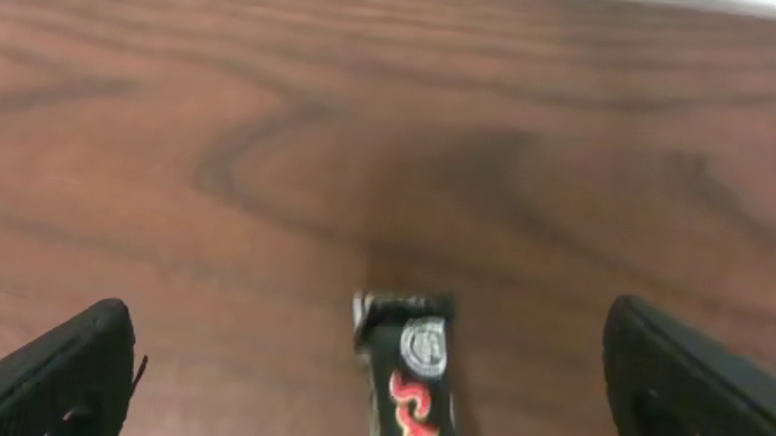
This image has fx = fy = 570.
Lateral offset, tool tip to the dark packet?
0.012 metres right
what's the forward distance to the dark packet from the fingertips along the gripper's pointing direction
about 0.055 metres
